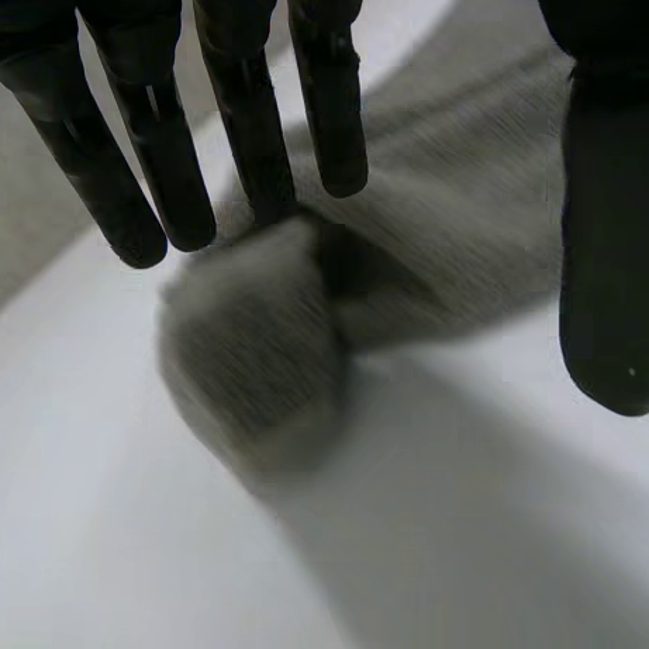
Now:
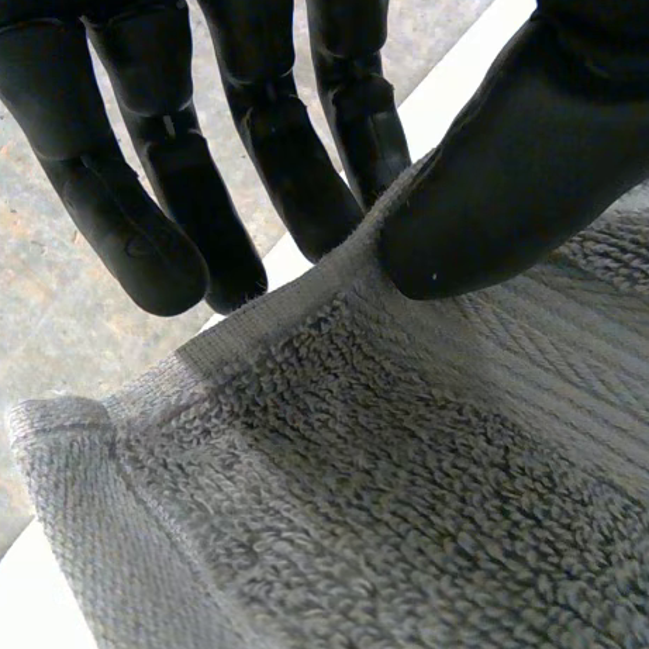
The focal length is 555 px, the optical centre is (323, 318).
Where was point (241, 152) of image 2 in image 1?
hidden
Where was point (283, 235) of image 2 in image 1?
hidden
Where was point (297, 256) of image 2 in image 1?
hidden
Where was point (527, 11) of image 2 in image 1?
out of view
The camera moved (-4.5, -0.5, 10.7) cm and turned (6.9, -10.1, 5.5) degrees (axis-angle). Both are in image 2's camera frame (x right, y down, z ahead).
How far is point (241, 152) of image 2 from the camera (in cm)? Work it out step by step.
In image 1: hidden, so can't triangulate
Estimated depth ≈ 56.4 cm
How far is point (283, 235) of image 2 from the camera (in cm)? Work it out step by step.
In image 1: hidden, so can't triangulate
Estimated depth ≈ 59.4 cm
